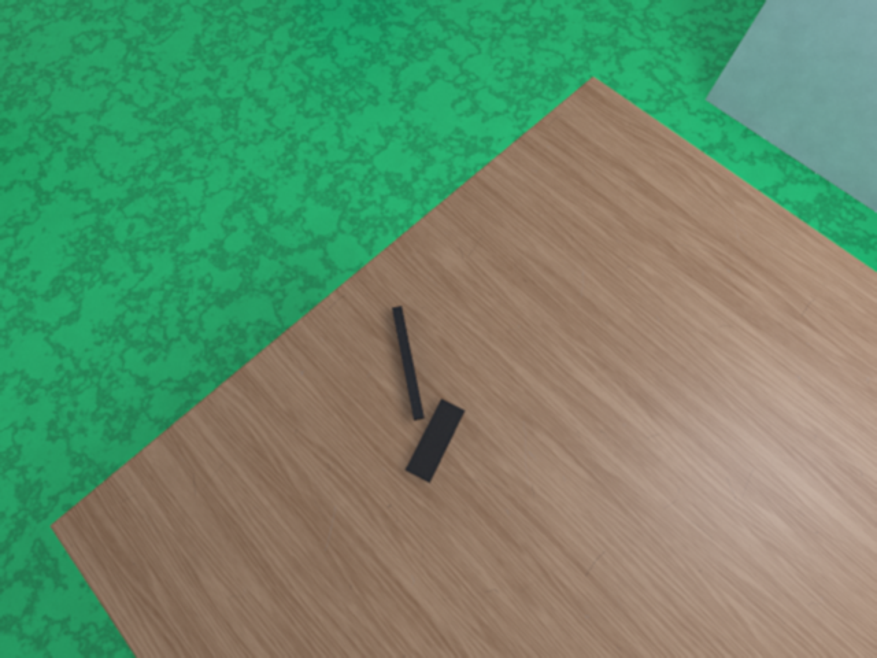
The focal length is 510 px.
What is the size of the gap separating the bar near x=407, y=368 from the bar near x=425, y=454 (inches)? Approximately 0.2 inches
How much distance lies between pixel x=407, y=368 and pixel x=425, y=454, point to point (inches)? Approximately 2.9 inches
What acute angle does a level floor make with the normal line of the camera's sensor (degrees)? Approximately 69 degrees
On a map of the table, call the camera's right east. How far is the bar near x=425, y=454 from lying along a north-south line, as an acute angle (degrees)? Approximately 27 degrees
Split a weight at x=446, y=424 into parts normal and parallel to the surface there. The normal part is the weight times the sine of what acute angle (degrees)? Approximately 90 degrees
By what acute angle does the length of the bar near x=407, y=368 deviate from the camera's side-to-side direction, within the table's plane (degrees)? Approximately 78 degrees
